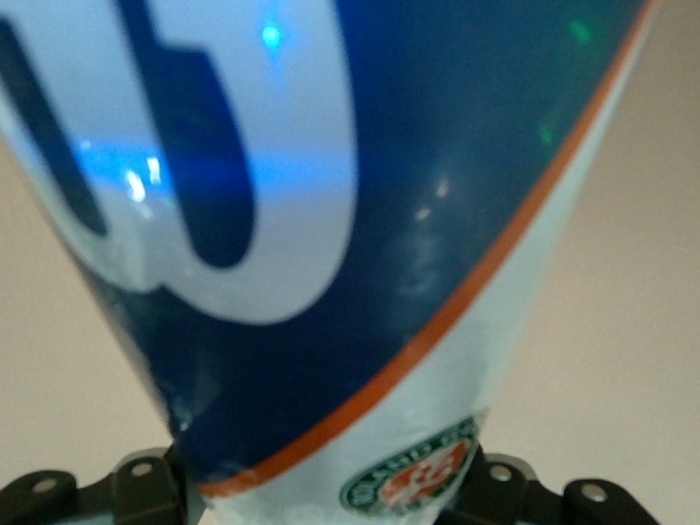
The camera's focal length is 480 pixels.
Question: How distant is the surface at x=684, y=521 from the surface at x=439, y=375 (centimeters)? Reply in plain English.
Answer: The estimated distance from the surface at x=684, y=521 to the surface at x=439, y=375 is 26.7 centimetres.

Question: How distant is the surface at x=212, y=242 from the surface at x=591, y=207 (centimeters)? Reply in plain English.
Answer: The estimated distance from the surface at x=212, y=242 to the surface at x=591, y=207 is 13.3 centimetres.

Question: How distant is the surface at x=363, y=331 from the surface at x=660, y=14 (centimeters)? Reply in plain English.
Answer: The estimated distance from the surface at x=363, y=331 to the surface at x=660, y=14 is 12.6 centimetres.

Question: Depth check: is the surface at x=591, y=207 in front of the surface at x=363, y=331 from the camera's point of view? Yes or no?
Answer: No

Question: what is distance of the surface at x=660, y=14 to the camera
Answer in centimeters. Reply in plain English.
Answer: From the lens, the surface at x=660, y=14 is about 13.2 centimetres away.

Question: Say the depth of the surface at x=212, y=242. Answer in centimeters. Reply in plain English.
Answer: The surface at x=212, y=242 appears at a camera distance of 10.9 centimetres.

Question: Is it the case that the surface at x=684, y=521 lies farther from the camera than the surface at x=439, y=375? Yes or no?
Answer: Yes

